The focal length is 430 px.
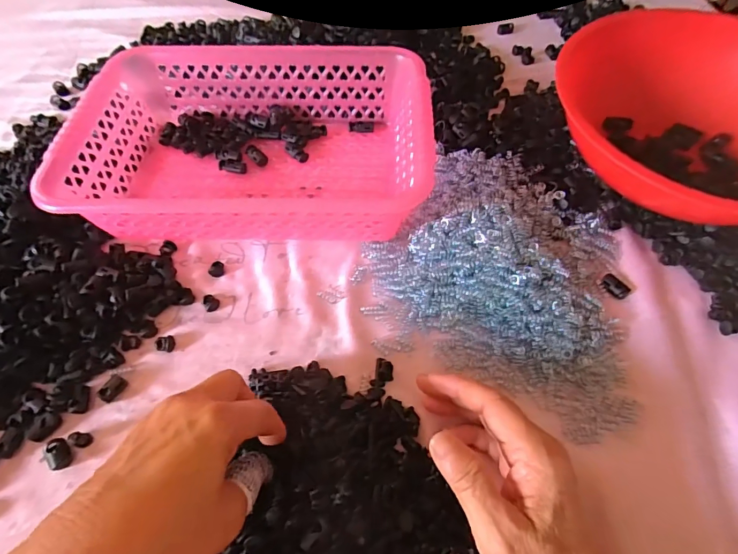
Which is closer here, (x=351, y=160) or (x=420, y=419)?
(x=420, y=419)

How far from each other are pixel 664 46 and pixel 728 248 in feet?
0.698

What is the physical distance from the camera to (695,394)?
31.7 cm

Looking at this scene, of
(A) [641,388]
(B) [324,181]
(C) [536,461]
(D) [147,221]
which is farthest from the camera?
(B) [324,181]

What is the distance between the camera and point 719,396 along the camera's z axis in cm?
31.4

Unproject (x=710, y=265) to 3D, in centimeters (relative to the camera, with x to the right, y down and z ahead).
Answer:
(28.8, -1.0, 36.1)

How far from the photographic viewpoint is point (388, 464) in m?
0.284

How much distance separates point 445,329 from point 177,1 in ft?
1.957

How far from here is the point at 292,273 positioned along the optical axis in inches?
14.74

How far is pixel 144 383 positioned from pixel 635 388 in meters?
0.370

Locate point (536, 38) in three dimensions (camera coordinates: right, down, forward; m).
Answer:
(0.216, -0.308, 0.554)

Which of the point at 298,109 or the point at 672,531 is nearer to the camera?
the point at 672,531

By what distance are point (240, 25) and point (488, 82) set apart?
1.024 ft

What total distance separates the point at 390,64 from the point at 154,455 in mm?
389

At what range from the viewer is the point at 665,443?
0.300 meters

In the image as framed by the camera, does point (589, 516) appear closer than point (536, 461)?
No

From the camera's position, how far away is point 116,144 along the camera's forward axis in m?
0.404

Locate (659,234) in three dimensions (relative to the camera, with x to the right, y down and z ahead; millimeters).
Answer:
(260, -38, 383)

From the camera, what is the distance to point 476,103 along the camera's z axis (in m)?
0.491

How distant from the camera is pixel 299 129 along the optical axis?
45.6 cm

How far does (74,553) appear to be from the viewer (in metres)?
0.166

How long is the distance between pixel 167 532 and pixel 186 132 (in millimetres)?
389

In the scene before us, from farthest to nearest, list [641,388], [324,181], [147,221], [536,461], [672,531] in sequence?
[324,181], [147,221], [641,388], [672,531], [536,461]
